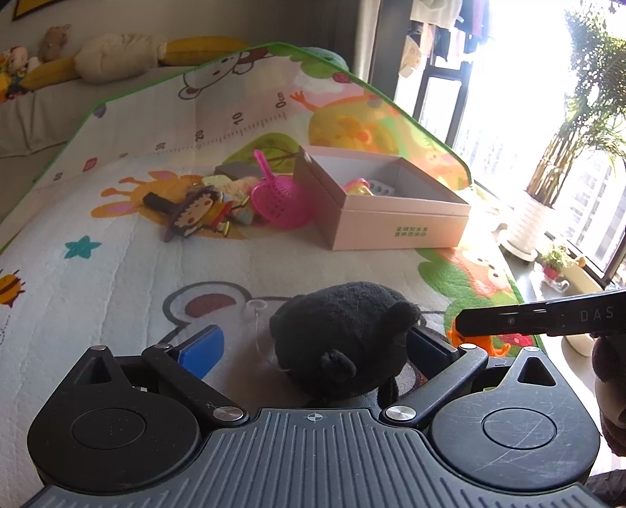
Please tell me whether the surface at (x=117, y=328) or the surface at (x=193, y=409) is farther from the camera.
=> The surface at (x=117, y=328).
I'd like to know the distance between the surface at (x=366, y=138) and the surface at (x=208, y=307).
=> Best guess: 0.492 m.
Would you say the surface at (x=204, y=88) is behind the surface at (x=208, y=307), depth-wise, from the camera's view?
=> Yes
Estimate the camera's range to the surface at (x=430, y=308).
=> That's 0.274 m.
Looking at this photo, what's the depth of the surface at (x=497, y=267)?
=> Looks like 0.366 m.
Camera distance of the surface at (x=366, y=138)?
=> About 0.573 m from the camera.
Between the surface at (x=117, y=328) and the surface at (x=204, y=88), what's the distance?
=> ~0.678 m
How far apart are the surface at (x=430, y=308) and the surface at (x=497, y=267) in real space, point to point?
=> Around 0.180 m, point to point.
